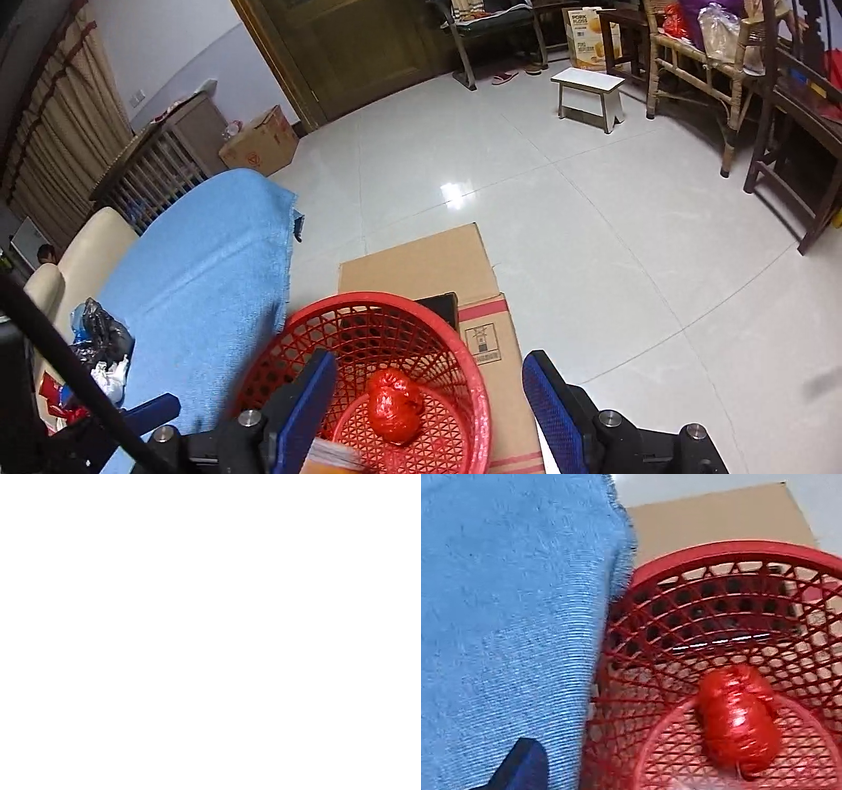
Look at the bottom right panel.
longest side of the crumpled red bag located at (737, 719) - 3.2 inches
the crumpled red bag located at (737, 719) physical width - 2.2 inches
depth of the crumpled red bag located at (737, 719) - 11.5 inches
